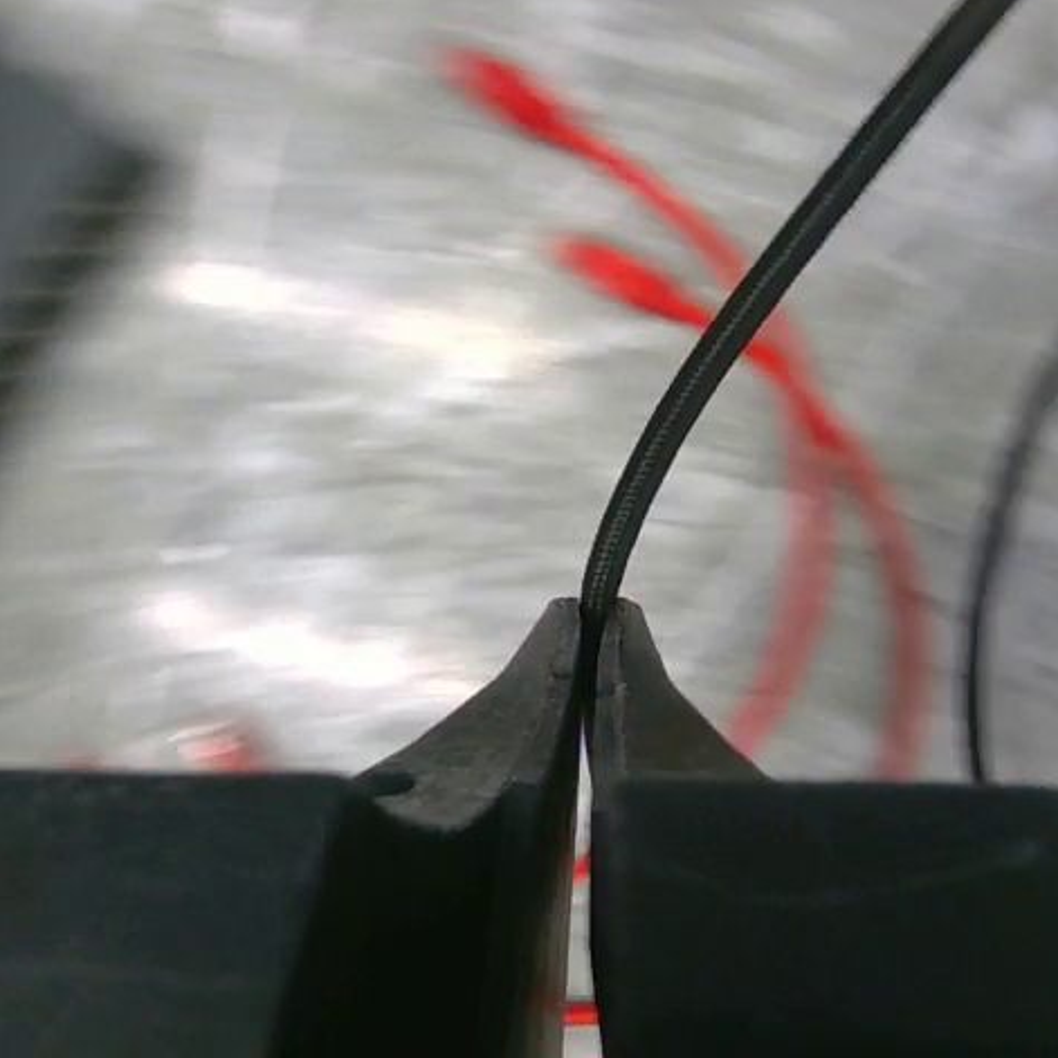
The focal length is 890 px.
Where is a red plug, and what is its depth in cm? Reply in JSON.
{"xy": [497, 81], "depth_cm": 26.0}
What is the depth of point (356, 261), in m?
0.266
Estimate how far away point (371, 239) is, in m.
0.265
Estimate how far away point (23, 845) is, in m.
0.033
